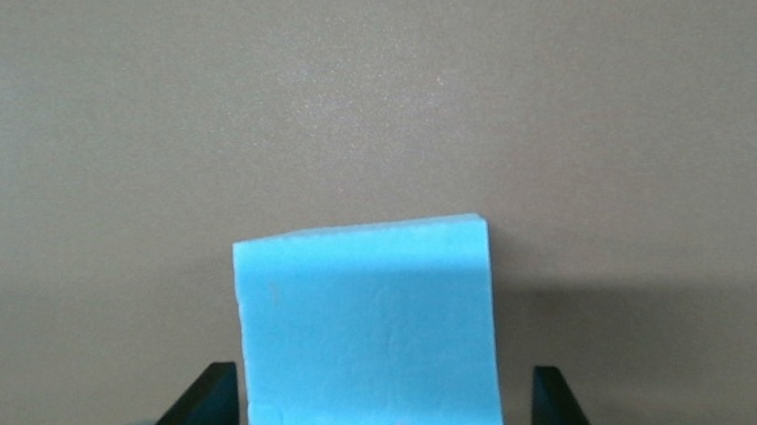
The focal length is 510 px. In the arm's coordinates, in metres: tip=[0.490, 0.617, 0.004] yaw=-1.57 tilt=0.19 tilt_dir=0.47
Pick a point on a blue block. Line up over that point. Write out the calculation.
Blue block: at (374, 362)
Where the gripper would land: (389, 377)
Gap right in the image: about 0.004 m
Gap up in the image: about 0.019 m
Image right, in the arm's axes = (cos(yaw), sin(yaw)) = (cos(-1.57), sin(-1.57)) = (0.001, -1.000)
Image up, in the arm's axes = (-sin(yaw), cos(yaw)) = (1.000, 0.001)
Move = gap right * image right + gap up * image up = 0.004 * (0.001, -1.000) + 0.019 * (1.000, 0.001) = (0.019, -0.004) m
New position = tip + move = (0.490, 0.617) + (0.019, -0.004) = (0.509, 0.613) m
Distance to move = sqrt(0.019^2 + (-0.004)^2) = 0.019 m
Lined up already (within 0.02 m)? 0.019 < 0.02, so yes
